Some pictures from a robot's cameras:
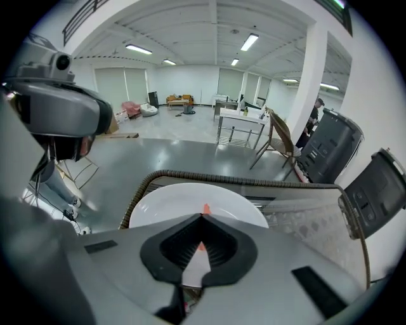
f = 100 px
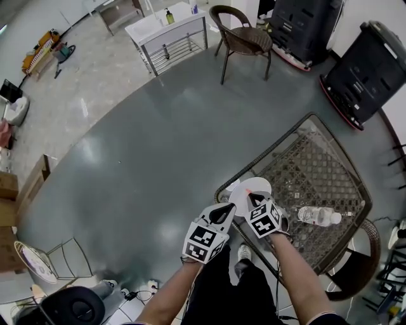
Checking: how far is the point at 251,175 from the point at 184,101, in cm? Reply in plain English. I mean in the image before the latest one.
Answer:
A string stretched from the point at 251,175 to the point at 184,101 would measure 492 cm.
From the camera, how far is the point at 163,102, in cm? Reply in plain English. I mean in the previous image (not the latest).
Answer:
Seen from the camera, the point at 163,102 lies at a depth of 504 cm.
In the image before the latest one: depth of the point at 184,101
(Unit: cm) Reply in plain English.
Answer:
The depth of the point at 184,101 is 430 cm.
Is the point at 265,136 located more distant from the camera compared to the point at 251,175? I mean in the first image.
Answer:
Yes.
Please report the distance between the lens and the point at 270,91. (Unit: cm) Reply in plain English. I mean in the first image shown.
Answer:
Looking through the camera, the point at 270,91 is about 384 cm away.
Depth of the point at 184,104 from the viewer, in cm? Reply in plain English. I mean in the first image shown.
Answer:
Relative to the camera, the point at 184,104 sits at a depth of 434 cm.
